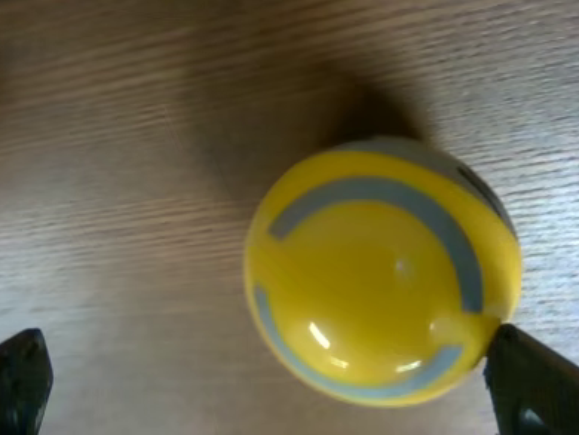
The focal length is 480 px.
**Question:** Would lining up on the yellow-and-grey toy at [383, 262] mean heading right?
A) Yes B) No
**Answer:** A

